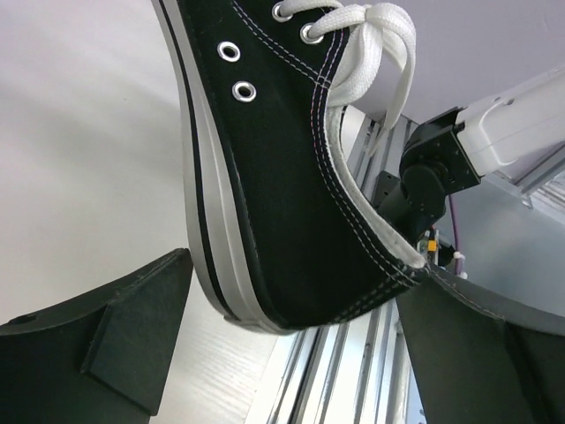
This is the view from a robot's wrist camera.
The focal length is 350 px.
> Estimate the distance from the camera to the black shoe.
Roughly 11.5 centimetres.
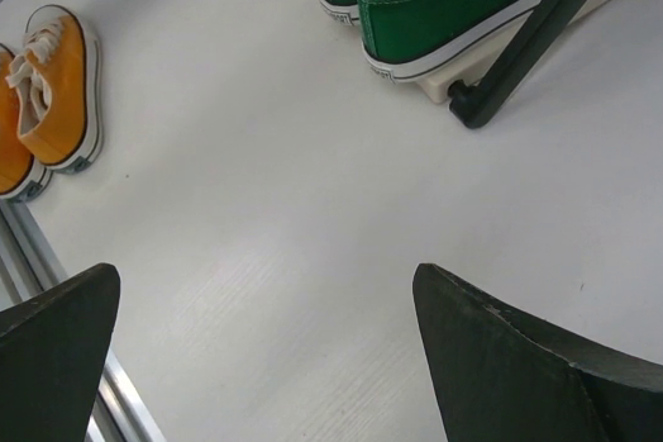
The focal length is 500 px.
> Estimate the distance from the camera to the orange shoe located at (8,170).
Roughly 49.4 centimetres.
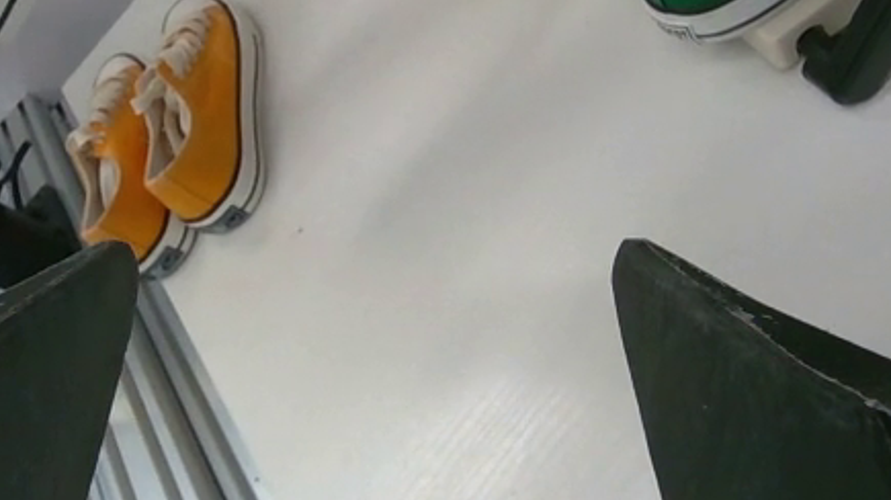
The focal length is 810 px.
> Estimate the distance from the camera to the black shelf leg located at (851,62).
Roughly 32.7 centimetres.
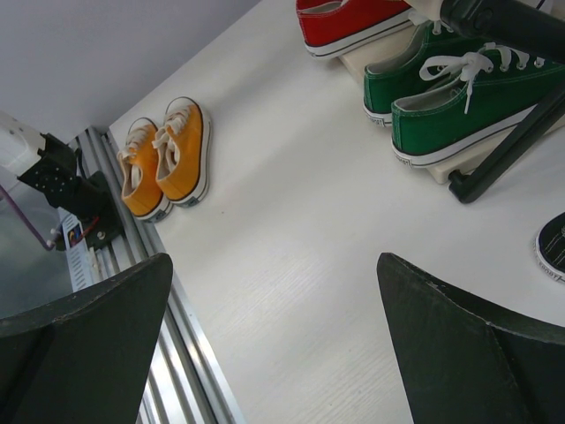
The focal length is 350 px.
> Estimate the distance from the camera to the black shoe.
Roughly 29.9 centimetres.
